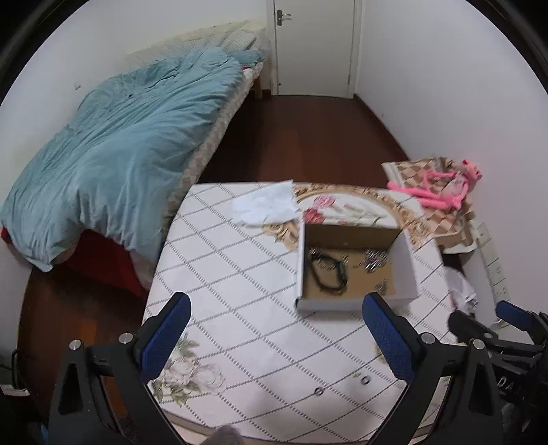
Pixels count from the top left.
Between pixel (185, 304) and pixel (158, 166), the object deeper in the scene is pixel (158, 166).
Measured point to point, pixel (448, 236) and pixel (158, 166) are 38.6 inches apart.
From the viewpoint of this photo, pixel (209, 312) is 12.2 inches away.
Measured point to point, pixel (209, 312) and pixel (185, 304) are 9.1 inches apart.
Looking through the camera, pixel (381, 334) is about 3.3 inches away.
Along the camera's viewing axis, pixel (352, 124) is 61.9 inches out.
Depth-wise, of pixel (448, 236) and pixel (287, 363), the nearer is pixel (287, 363).
The direct distance between pixel (287, 363) and pixel (352, 124) works out to 72.7 inches.
